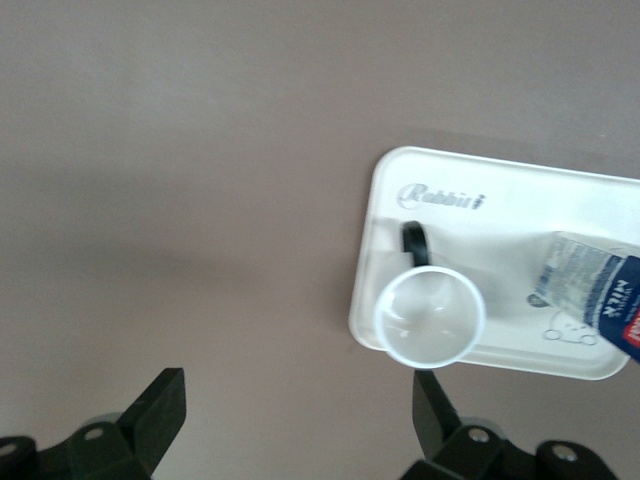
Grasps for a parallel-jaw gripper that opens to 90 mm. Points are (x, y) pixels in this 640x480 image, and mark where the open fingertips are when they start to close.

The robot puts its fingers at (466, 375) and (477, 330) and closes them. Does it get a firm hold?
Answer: No

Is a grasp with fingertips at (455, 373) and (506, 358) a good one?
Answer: No

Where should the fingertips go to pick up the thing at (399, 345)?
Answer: [[361, 312], [393, 312]]

